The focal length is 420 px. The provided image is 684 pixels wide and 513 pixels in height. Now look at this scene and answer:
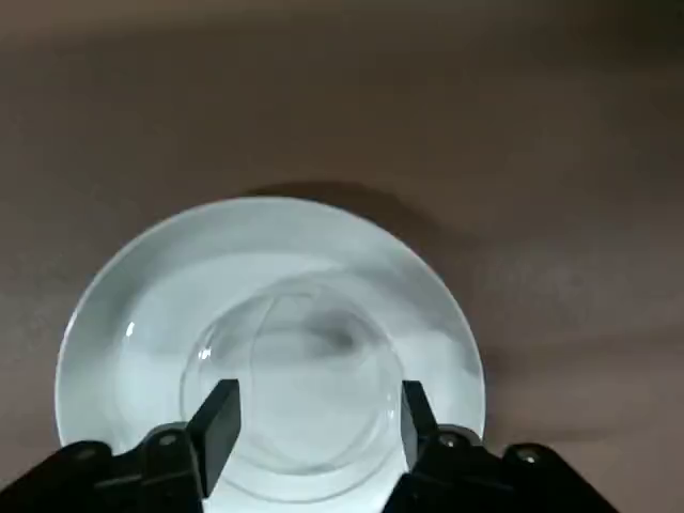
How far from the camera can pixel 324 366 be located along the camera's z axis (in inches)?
7.56

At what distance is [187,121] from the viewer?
7.14 inches

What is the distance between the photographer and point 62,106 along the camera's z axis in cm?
18.1

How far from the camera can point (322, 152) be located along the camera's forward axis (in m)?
0.18

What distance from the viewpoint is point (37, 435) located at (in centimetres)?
20.3

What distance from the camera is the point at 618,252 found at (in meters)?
0.19

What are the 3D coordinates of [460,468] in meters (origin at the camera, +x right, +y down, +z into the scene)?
(0.026, 0.046, 0.093)

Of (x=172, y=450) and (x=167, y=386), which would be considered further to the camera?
(x=167, y=386)

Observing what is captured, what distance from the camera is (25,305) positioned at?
0.19 metres

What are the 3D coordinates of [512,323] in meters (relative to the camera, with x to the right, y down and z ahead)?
(0.079, 0.028, 0.193)

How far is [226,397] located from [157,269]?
77mm

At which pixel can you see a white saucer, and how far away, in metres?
(118, 320), 0.184 metres

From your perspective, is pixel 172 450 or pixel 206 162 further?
pixel 206 162

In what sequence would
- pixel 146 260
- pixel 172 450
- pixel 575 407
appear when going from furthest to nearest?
pixel 575 407, pixel 146 260, pixel 172 450

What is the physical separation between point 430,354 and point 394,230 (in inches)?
2.29

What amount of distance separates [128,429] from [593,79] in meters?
0.26

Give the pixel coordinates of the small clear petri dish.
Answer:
(293, 384)

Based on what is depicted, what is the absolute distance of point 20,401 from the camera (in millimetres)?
200

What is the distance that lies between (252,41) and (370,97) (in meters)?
0.06
